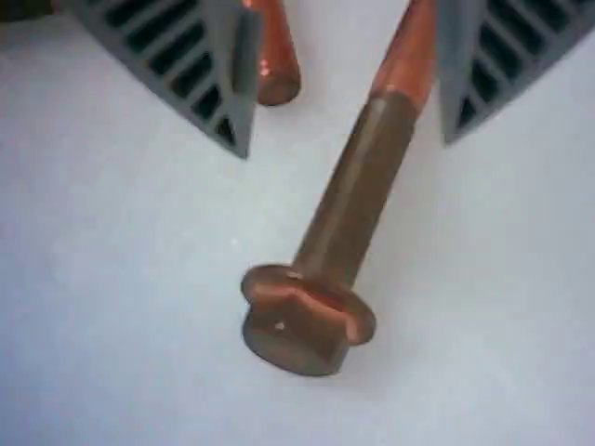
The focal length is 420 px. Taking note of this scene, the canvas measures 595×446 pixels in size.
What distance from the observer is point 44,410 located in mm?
129

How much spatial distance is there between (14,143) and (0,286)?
2.39 inches

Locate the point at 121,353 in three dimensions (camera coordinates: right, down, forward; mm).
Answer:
(-57, 43, 137)

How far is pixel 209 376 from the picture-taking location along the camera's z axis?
13.4cm

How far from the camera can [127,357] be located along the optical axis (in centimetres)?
13.6

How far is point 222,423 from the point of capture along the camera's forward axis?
12.8cm

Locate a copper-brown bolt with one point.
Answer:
(349, 214)

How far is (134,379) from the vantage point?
0.133 m

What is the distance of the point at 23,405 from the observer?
129 mm

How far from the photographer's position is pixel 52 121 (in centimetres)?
17.5

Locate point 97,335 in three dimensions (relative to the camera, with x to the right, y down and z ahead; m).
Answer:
(-0.066, 0.038, 0.139)

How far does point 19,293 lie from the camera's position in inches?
5.71
